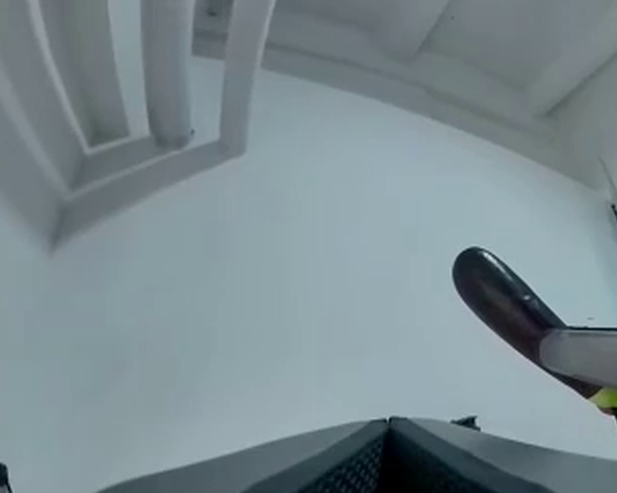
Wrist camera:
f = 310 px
When you look at this photo, can you tell me which of the two, the eggplant @ (506, 302) or the spot at (182, 78), is positioned farther away from the camera that took it? Answer: spot at (182, 78)
depth check: the spot at (184, 119) beyond the spot at (540, 155)? Answer: Nope.
Work out how far the spot at (481, 365) is from the camera's viewpoint. (Unit: cm) Roughly is fine. Leave out the unit. Answer: 97
Please report the distance between the lens and the spot at (170, 418). (Unit: cm) Roughly is fine. Leave out the unit. Answer: 75
Tell me: the spot at (137, 418) or the spot at (485, 76), which is nearer the camera? Answer: spot at (137, 418)
Compute the norm of the vector from the eggplant @ (506, 302) to the spot at (182, 78). (Unit: cm) Roughly is fine. Leave out the unit. Answer: 102
Not the pixel distance, the real one: how far is the spot at (485, 76) from the spot at (540, 155) (cm)? Roughly is fine. Leave out the unit. Answer: 88
What's the as-the-crow-flies distance from the spot at (184, 119) to the spot at (170, 418) (cm)? Roughly is fine. Leave out the unit. Answer: 90
